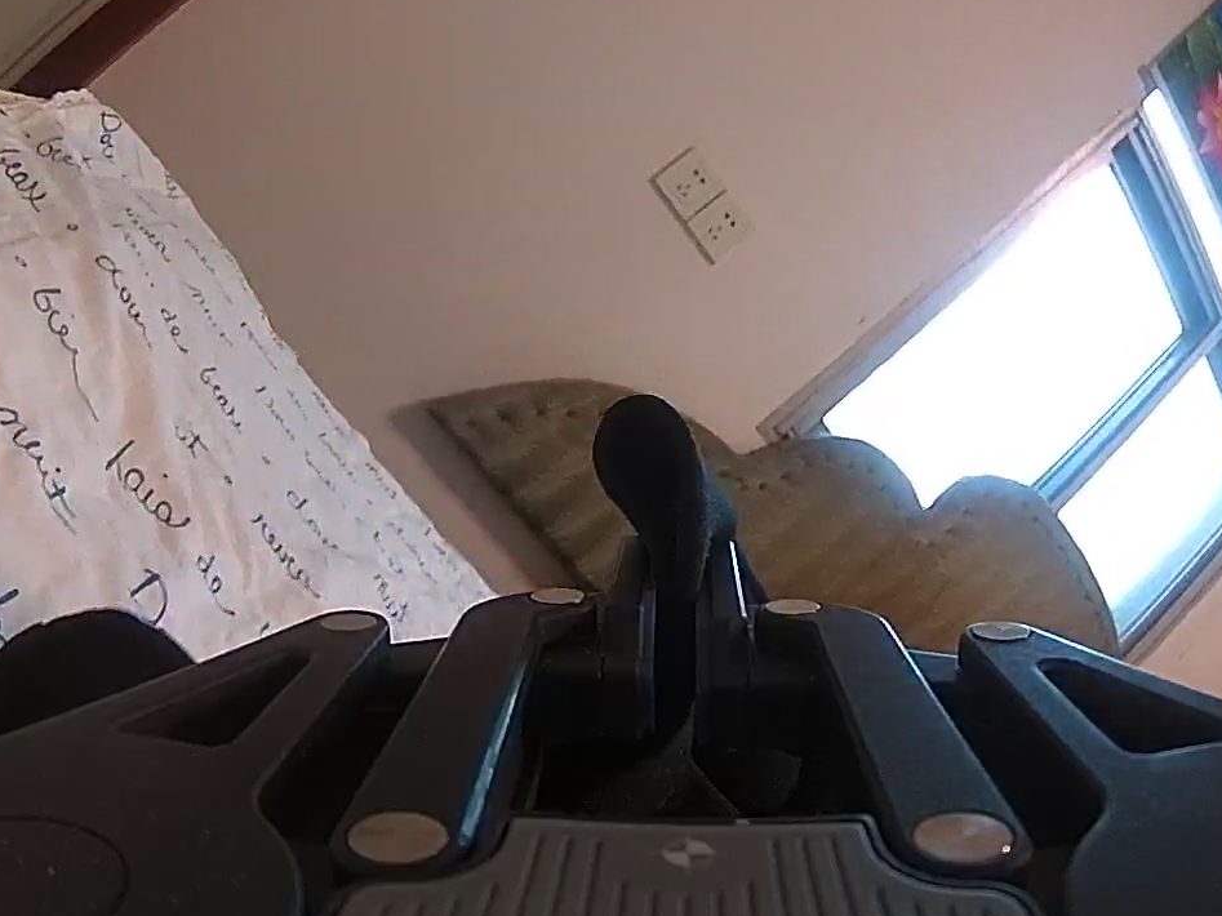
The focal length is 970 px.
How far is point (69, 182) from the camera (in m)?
0.363
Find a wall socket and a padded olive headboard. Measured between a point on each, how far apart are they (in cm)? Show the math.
Wall socket: pixel (696, 192), depth ≈ 157.6 cm
Padded olive headboard: pixel (826, 514), depth ≈ 166.1 cm
Difference across the image ≈ 59.4 cm
Depth difference = 166.1 - 157.6 = 8.5 cm
Distance = sqrt(difference across the image^2 + depth difference^2) = sqrt(59.4^2 + 8.5^2) = 60.0 cm
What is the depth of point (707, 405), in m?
1.621
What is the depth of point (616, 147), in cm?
152.7
